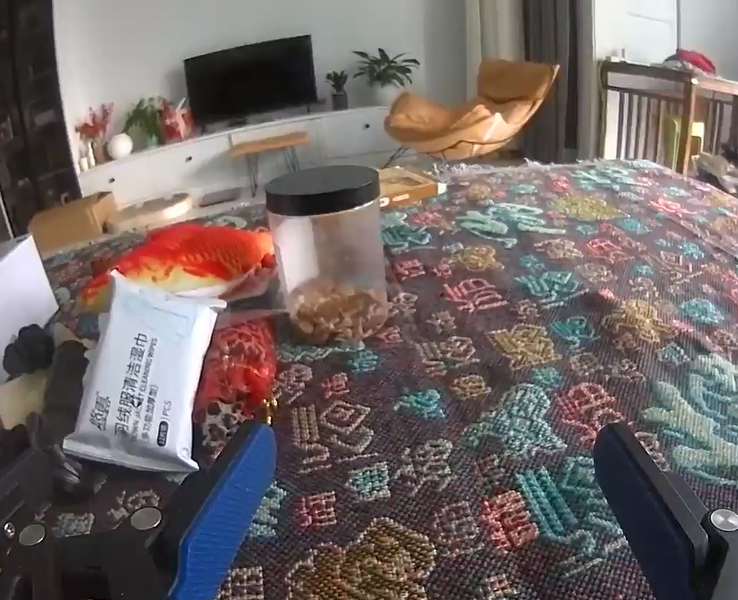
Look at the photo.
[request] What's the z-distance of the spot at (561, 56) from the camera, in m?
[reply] approximately 2.153 m
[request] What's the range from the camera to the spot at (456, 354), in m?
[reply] approximately 0.308 m
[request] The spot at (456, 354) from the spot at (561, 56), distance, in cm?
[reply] approximately 257.0 cm
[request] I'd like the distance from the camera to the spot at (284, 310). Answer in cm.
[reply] approximately 33.8 cm
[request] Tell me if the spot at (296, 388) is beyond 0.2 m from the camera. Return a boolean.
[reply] true
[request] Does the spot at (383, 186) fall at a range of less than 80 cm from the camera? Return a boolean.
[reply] true
